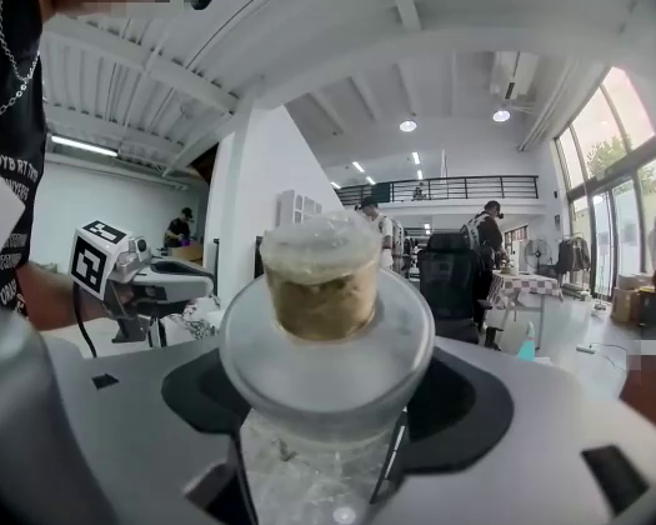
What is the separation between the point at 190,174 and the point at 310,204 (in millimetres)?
2820

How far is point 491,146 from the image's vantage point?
4.181 meters

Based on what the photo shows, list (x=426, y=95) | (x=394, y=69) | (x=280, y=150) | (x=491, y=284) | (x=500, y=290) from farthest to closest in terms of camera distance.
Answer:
(x=426, y=95)
(x=394, y=69)
(x=280, y=150)
(x=491, y=284)
(x=500, y=290)

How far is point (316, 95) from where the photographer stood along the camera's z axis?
4388mm

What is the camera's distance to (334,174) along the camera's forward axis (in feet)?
23.431

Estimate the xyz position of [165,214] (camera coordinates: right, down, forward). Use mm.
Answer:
(-3910, -1047, 3626)

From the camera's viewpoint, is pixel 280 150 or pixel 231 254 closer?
pixel 231 254

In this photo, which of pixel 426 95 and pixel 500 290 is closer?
pixel 500 290

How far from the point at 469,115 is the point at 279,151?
249.07 inches

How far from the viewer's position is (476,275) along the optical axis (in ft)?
4.425

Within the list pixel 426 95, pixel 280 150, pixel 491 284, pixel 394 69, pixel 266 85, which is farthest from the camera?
pixel 426 95

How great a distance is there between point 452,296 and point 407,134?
6566 mm

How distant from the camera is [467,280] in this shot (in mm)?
1361

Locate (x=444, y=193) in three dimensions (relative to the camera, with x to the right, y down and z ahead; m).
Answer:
(4.014, -2.308, 5.585)

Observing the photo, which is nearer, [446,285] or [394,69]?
[446,285]

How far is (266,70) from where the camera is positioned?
124.8cm

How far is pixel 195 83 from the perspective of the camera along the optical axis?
1.166 m

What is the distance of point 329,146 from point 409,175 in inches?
133.12

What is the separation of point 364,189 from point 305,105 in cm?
367.4

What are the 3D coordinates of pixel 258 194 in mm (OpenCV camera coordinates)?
(-643, -611, 1592)

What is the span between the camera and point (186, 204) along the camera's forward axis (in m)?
3.994

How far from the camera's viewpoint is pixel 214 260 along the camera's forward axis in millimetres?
2059

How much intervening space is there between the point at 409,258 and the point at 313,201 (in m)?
2.906
